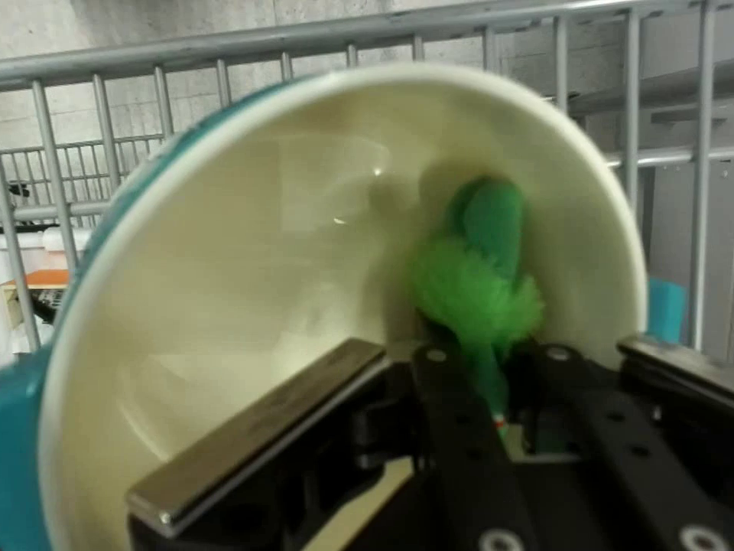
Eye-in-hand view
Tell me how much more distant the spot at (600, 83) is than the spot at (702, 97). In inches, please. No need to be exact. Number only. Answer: 28
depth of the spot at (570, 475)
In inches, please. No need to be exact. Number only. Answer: 4
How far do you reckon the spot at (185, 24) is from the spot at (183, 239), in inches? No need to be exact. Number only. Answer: 34
